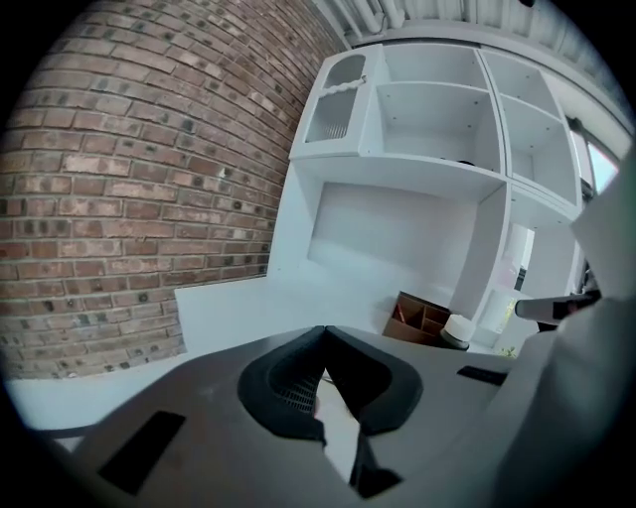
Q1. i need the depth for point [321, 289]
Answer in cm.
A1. Depth: 63.1 cm.

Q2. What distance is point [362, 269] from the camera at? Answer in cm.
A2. Maybe 70.2 cm.

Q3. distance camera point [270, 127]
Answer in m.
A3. I'd say 0.521 m.

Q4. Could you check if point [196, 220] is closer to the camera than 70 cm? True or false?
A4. True.

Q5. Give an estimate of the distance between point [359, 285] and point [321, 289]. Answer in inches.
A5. About 7.8 in.

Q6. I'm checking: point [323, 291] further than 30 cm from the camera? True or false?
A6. True.

